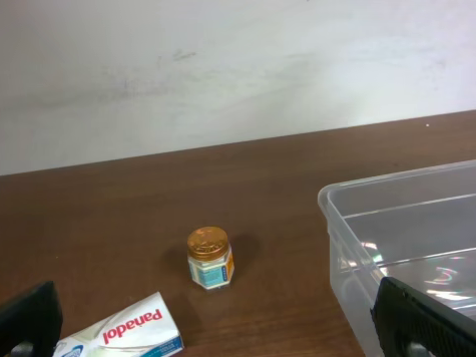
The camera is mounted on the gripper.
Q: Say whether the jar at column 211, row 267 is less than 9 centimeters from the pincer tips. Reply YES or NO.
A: NO
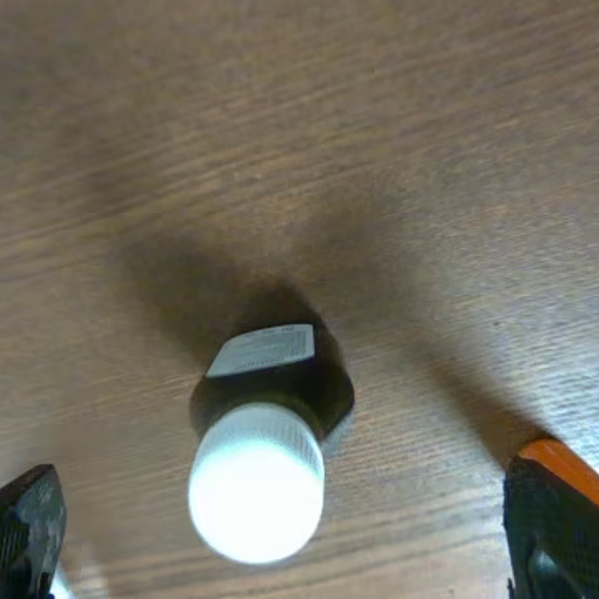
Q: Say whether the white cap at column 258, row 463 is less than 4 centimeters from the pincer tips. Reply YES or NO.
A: YES
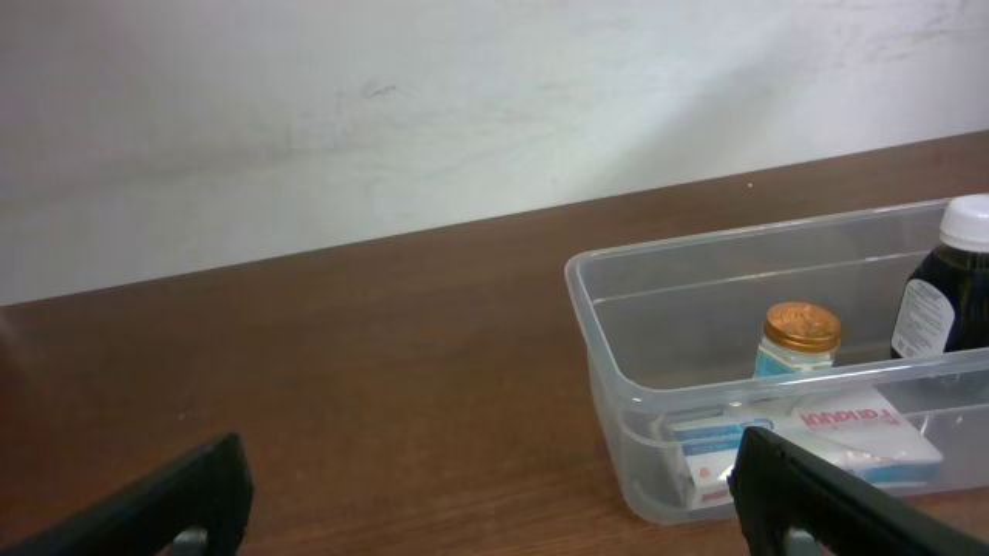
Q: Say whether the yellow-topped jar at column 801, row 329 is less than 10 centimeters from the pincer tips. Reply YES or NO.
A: NO
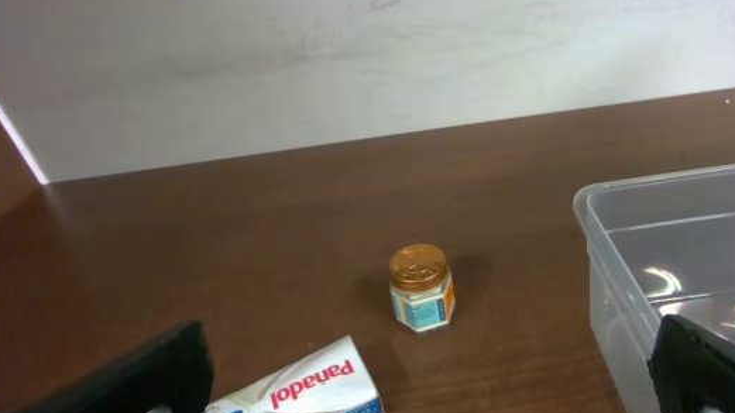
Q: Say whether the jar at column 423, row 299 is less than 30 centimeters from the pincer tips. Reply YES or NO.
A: YES
